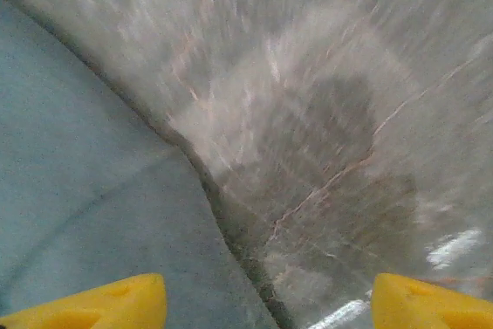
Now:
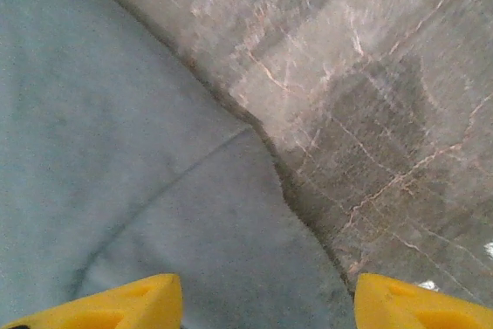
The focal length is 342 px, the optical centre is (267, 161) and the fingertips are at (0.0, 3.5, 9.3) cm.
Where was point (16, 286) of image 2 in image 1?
out of view
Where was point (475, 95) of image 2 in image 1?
[377, 116]
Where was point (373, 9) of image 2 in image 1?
[288, 35]
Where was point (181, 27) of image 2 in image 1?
[108, 49]
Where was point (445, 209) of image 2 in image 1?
[357, 219]
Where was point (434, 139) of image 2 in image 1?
[344, 155]
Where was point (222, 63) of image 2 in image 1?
[150, 83]
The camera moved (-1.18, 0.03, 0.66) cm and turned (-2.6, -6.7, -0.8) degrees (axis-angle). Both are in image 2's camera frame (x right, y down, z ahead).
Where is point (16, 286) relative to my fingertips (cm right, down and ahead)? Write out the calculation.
Match in image 1: out of view, so can't triangulate
Depth ≈ 15.0 cm
Right of the camera = (x - centre x) × depth / focal length = (16 - 267) × 15.0 / 342 = -11.0 cm
Down from the camera = (y - centre y) × depth / focal length = (286 - 161) × 15.0 / 342 = 5.5 cm
Offset = (right, down, depth) - fingertips = (-11.0, 5.5, 15.0) - (0.0, 3.5, 9.3) = (-11.0, 2.0, 5.7) cm
Between the fingers? no
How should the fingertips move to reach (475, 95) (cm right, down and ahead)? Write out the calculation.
Match in image 1: (377, 116)
Lens distortion: small
Without the rotation = (377, 116) rotated by (2.6, 6.7, 0.8) degrees = (425, 100)
Disparity in x = 425 - 475 = -50 px
Pixels from centre = 425 - 267 = 158 px
Depth = (focal length × move right - pixels from centre × move ahead) / disparity = (342 × (-1.18) - 158 × 0.66) / (-50) = (-403.56 - 104.28) / (-50) = -507.84 / (-50) = 10.2 cm
Right of the camera = (x - centre x) × depth / focal length = (475 - 267) × 10.2 / 342 = 6.2 cm
Down from the camera = (y - centre y) × depth / focal length = (95 - 161) × 10.2 / 342 = -2.0 cm
Offset = (right, down, depth) - fingertips = (6.2, -2.0, 10.2) - (0.0, 3.5, 9.3) = (6.2, -5.5, 0.9) cm
Between the fingers? no
